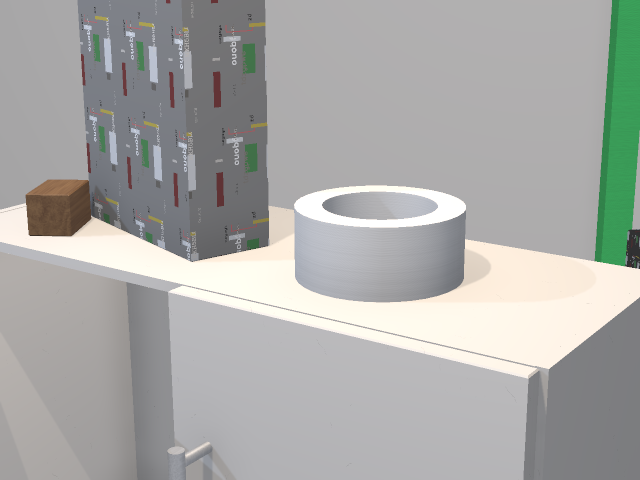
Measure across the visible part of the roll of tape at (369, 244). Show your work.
True span ~ 10.8 cm
Edges: (295, 244), (464, 244)
Span in pixels = 464 - 295 = 169 px
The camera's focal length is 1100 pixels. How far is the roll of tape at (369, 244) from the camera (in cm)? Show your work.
Depth = focal length * true span / span in pixels = 1100 * 10.8 / 169 = 70.3 cm
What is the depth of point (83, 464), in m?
1.021
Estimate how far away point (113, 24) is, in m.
0.796
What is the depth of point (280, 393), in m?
0.668
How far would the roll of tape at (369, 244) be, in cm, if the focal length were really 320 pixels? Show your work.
Depth = focal length * true span / span in pixels = 320 * 10.8 / 169 = 20.4 cm
